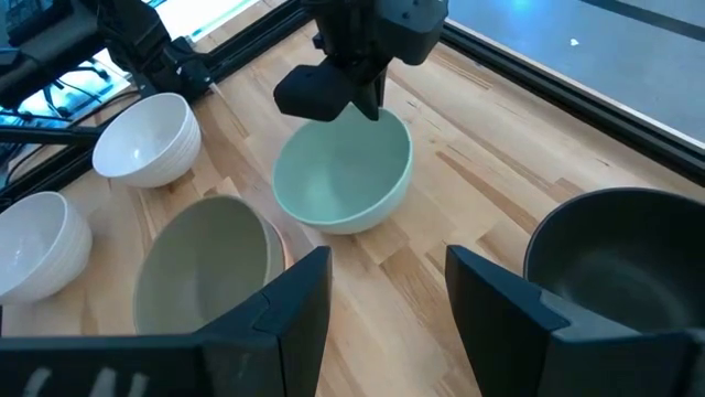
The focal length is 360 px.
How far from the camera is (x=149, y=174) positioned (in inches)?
18.61

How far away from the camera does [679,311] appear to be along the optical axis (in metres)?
0.266

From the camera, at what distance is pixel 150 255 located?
0.359 metres

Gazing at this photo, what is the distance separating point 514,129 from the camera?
1.366 ft

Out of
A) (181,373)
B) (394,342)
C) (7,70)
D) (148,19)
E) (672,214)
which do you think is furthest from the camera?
(7,70)

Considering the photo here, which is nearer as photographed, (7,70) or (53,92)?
(7,70)

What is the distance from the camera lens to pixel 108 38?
1.726ft

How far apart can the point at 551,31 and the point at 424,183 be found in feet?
5.631

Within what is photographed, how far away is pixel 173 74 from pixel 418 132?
0.430 meters

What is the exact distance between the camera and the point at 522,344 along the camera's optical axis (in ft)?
0.217

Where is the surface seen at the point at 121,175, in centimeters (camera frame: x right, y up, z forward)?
(-30.7, 3.0, 46.0)

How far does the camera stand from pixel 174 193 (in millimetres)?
524

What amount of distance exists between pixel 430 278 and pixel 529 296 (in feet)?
0.956

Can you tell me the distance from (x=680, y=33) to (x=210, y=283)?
1994 mm

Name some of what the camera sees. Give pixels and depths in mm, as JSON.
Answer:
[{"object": "black bowl", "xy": [617, 259], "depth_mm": 297}]

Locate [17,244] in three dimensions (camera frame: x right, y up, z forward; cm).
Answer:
(-47.0, -6.2, 48.9)

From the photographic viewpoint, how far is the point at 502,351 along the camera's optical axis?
2.88 inches

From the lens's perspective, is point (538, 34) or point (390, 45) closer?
point (390, 45)
